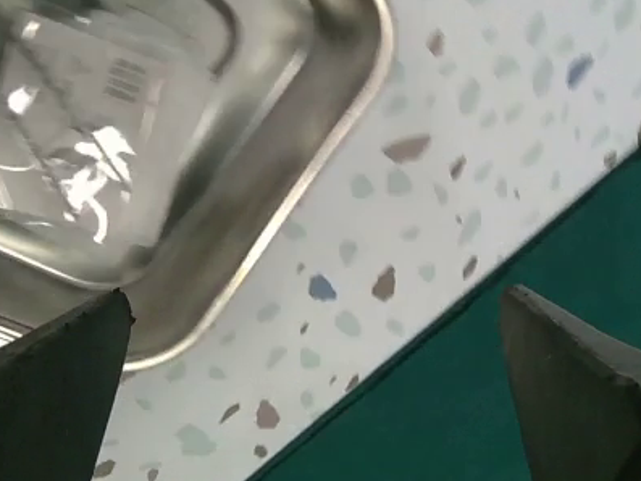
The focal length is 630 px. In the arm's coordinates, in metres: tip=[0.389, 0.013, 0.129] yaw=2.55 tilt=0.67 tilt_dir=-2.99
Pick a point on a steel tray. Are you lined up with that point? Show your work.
Steel tray: pixel (307, 13)
Going straight down, the gripper lands at: (180, 165)
Error right in the picture ≈ 0.057 m
Error up in the picture ≈ 0.049 m
Picture right, in the arm's axes = (cos(yaw), sin(yaw)) = (cos(2.55), sin(2.55)) = (-0.830, 0.558)
Picture up, in the arm's axes = (-sin(yaw), cos(yaw)) = (-0.558, -0.830)
Move = error right × picture right + error up × picture up = 0.057 × (-0.830, 0.558) + 0.049 × (-0.558, -0.830) = (-0.075, -0.009) m
New position = tip + move = (0.389, 0.013) + (-0.075, -0.009) = (0.314, 0.004) m
Distance to move = √((-0.075)² + (-0.009)²) = 0.076 m
Lined up (within 0.02 m)? 0.076 ≥ 0.02, so no
